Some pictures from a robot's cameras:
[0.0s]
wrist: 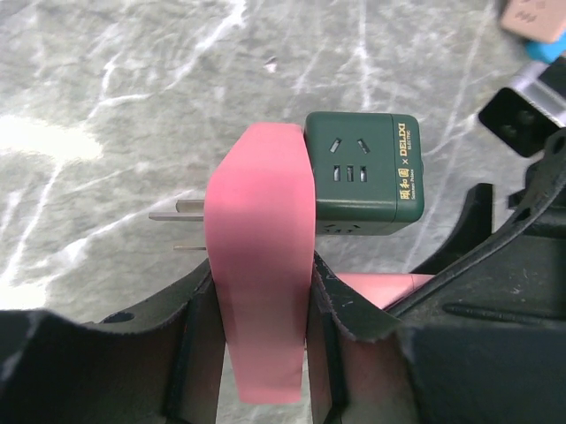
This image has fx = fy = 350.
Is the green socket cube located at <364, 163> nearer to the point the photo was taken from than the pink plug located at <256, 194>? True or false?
false
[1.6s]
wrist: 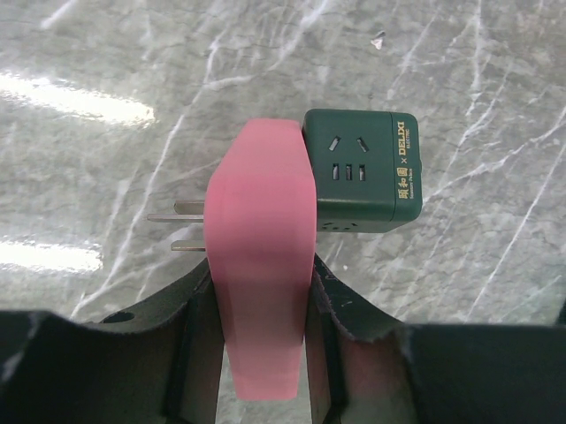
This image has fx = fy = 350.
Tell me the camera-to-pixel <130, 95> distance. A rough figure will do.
191 mm
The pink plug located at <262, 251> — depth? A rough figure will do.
103 mm
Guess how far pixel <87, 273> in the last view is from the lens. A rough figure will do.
198 mm
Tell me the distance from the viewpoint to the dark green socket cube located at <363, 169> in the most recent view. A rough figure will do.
165 mm
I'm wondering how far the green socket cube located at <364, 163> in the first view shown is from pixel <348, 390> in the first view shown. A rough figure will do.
121 mm
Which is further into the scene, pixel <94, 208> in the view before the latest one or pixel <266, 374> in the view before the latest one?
pixel <94, 208> in the view before the latest one
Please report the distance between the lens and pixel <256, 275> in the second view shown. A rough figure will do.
108 mm
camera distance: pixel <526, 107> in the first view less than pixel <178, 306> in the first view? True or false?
false
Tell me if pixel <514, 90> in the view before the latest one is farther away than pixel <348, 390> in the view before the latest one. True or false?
true
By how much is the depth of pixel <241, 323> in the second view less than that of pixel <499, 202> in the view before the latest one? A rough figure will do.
263 mm
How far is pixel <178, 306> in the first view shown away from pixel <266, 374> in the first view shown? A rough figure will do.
83 mm
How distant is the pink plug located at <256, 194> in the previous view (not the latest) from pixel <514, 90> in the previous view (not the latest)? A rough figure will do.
170 mm
